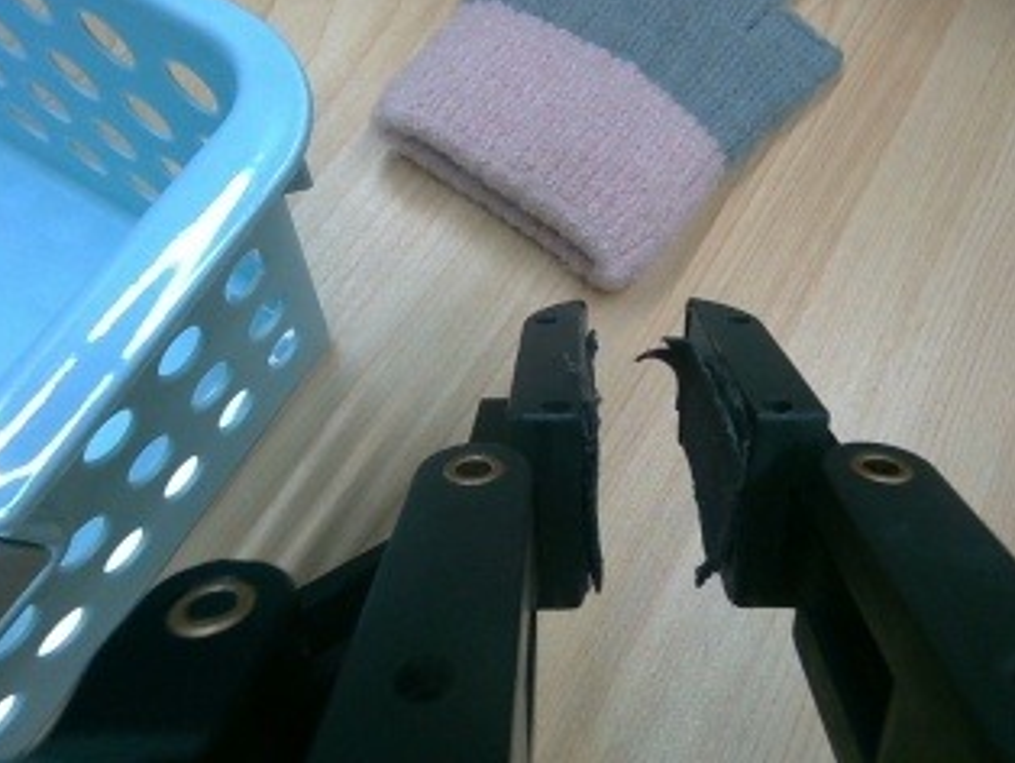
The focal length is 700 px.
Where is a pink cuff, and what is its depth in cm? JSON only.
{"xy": [518, 111], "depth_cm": 17.2}
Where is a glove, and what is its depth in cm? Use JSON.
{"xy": [580, 105], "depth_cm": 17.5}
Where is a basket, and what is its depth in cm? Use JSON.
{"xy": [114, 328], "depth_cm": 7.6}
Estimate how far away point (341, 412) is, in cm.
15.8
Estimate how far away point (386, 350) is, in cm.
16.5
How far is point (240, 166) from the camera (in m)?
0.084
